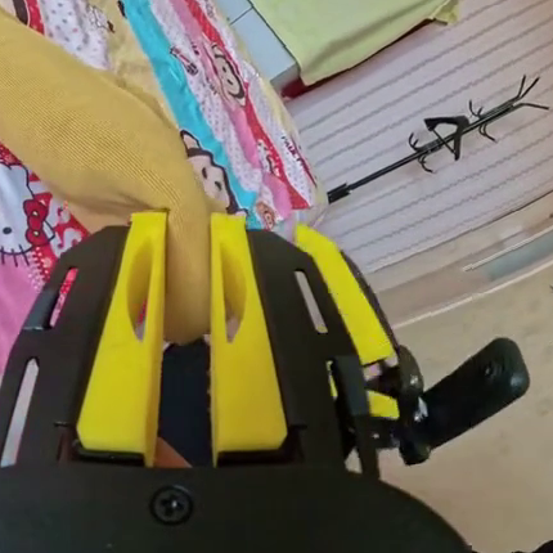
From the camera, the spot at pixel 360,106 is more distant than the spot at pixel 502,302 by 3.2 ft.
The estimated depth of the spot at pixel 464,305 from the camera is 5.6 ft.
Measured in 3D, the distance from the spot at pixel 419,152 to the spot at pixel 441,281 is 2.7 ft.
Of the two, the spot at pixel 441,281 and the spot at pixel 368,0, the one nearest the camera is the spot at pixel 368,0.
Between the spot at pixel 360,106 and the spot at pixel 468,165, the distance is 3.0 ft.
The camera's distance to the spot at pixel 419,152 comes out to 7.0 ft.
